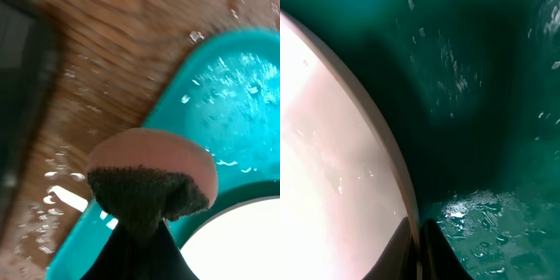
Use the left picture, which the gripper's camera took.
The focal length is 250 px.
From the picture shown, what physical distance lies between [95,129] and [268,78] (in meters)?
0.135

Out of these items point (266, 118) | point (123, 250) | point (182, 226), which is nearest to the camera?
point (123, 250)

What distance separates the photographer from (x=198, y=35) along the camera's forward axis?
178 mm

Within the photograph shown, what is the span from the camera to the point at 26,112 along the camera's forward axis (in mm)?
203

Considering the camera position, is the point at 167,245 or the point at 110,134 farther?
the point at 110,134

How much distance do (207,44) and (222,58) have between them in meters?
0.015

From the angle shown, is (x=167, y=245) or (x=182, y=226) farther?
(x=182, y=226)

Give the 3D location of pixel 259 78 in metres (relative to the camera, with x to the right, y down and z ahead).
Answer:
(0.085, -0.043, 0.179)

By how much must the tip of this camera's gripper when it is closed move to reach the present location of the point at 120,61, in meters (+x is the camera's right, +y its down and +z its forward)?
(-0.013, -0.092, 0.093)

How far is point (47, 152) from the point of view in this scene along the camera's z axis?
21.4 cm

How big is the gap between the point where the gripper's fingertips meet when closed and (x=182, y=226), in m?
0.134

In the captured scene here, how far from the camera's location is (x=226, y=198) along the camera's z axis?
20.8 centimetres

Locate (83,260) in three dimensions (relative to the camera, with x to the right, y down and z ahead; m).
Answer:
(-0.053, 0.114, 0.236)

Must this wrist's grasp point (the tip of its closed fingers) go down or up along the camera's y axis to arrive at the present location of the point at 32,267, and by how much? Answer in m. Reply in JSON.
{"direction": "down", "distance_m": 0.093}

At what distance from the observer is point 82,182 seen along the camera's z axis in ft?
0.718

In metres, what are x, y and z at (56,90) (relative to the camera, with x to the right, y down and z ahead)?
(-0.066, -0.039, 0.198)

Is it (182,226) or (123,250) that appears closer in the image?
(123,250)

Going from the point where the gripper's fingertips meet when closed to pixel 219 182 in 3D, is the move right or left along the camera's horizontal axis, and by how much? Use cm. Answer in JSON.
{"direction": "right", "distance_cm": 6.6}

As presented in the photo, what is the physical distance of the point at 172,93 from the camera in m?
0.188

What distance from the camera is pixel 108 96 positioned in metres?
0.196

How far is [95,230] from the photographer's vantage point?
226mm

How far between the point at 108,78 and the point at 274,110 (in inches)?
4.93

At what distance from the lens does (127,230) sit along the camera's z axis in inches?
3.04

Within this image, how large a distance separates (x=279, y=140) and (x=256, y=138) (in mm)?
17

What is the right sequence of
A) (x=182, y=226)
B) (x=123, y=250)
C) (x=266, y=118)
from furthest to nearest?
1. (x=182, y=226)
2. (x=266, y=118)
3. (x=123, y=250)

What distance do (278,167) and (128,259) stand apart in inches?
6.73

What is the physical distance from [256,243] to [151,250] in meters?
0.182
